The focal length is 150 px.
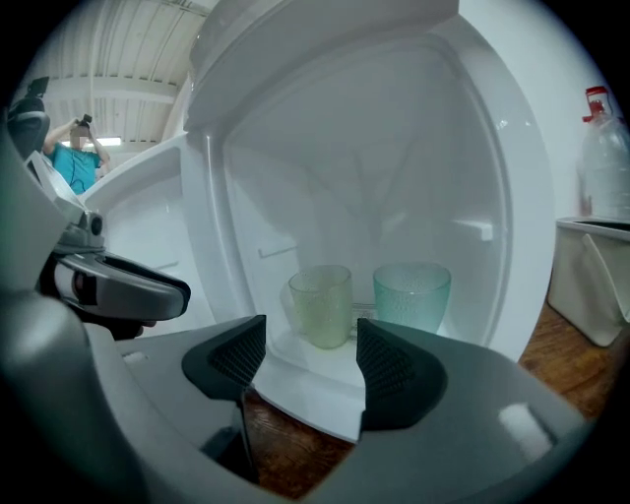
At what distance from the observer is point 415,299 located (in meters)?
0.116

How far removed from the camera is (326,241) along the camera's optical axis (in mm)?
276

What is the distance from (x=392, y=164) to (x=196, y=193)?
273 mm

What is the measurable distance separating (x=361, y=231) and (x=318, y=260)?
97mm

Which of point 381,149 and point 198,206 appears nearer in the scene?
point 198,206

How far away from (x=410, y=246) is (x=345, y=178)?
157 mm

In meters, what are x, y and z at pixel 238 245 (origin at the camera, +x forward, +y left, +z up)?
(0.170, 0.092, 0.003)

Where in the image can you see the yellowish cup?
[321, 305]

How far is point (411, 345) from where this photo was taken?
0.050 m

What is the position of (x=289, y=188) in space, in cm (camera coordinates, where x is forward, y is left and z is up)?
(23.9, 4.1, 10.2)

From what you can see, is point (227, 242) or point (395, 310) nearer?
point (395, 310)

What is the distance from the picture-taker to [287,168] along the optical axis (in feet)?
0.771

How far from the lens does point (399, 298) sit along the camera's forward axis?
0.126 m

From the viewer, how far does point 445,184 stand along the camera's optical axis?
16.0 centimetres

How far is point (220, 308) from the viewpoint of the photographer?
0.541ft

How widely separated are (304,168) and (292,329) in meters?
0.289

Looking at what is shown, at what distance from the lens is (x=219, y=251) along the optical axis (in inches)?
6.15

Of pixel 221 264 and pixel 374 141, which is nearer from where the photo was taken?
pixel 221 264
